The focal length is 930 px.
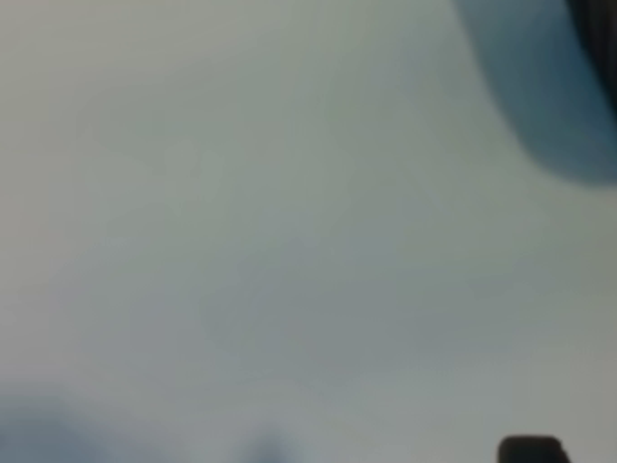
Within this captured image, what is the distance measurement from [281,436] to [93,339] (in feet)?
0.27

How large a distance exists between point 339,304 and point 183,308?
0.200ft

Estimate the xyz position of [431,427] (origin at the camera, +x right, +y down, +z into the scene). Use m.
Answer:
(0.047, 0.075, 0.358)

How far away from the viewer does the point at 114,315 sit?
0.38 metres

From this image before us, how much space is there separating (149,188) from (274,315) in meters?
0.08

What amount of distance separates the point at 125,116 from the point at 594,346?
22.8cm

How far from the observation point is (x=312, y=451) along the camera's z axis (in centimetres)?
35.4

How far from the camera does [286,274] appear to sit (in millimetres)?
385

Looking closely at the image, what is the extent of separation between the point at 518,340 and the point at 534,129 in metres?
0.11

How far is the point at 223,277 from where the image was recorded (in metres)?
0.38

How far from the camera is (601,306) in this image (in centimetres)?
38.0

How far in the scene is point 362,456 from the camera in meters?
0.35

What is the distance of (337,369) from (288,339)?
2.3 cm

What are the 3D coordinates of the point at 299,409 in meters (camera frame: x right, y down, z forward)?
(-0.003, 0.067, 0.361)

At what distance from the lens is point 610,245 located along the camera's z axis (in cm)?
39.3

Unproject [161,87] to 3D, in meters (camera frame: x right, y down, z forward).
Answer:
(-0.067, -0.067, 0.441)

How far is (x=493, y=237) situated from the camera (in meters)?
0.39

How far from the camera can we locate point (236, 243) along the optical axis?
392 mm
